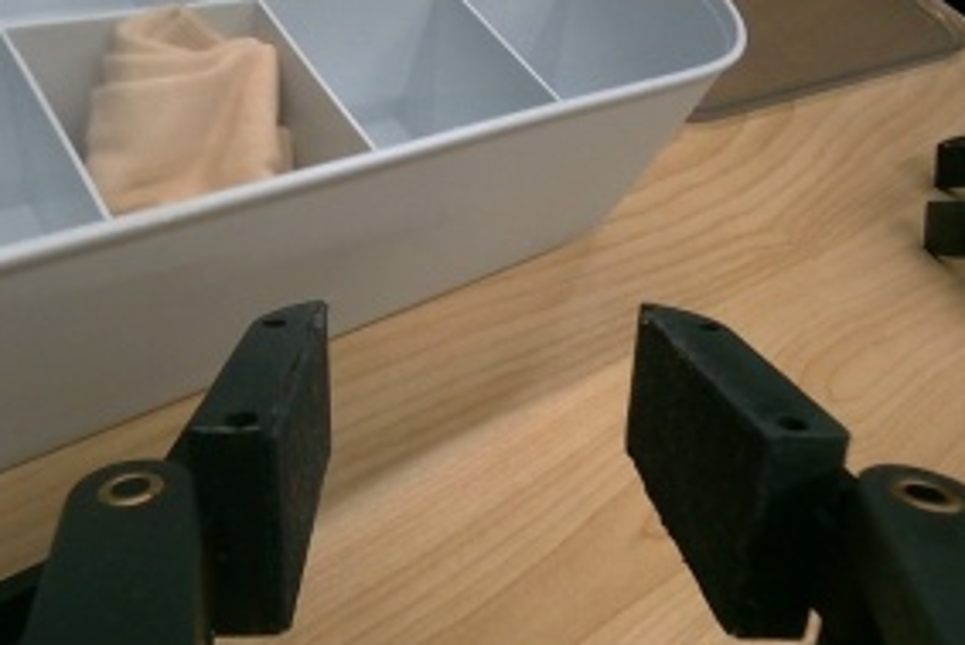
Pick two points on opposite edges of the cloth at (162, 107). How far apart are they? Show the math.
True size ≈ 4.4 cm
Edges: (90, 118), (279, 91)
Size in the image = √((279 − 90)² + (118 − 91)²) = 191 px
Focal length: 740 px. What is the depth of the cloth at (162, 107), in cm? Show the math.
Depth = focal length × true size / size in the image = 740 × 4.4 / 191 = 17.0 cm
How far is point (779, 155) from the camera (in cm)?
32.6
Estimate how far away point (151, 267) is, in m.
0.125
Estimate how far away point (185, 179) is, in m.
0.180
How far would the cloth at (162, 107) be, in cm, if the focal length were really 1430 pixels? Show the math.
Depth = focal length × true size / size in the image = 1430 × 4.4 / 191 = 32.9 cm
